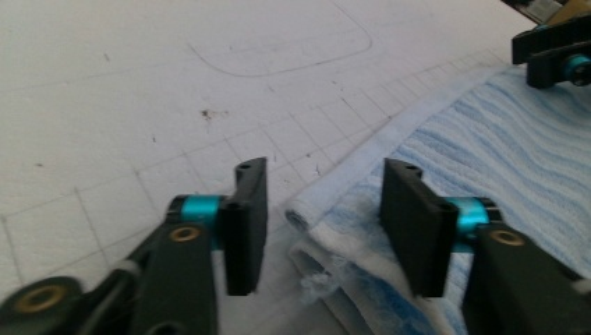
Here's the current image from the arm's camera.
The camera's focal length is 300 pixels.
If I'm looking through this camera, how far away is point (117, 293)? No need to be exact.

6 cm

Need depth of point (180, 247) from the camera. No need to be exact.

6 cm

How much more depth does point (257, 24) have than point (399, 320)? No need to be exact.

12 cm

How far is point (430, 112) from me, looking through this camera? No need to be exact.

19 cm

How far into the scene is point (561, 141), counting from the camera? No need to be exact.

21 cm

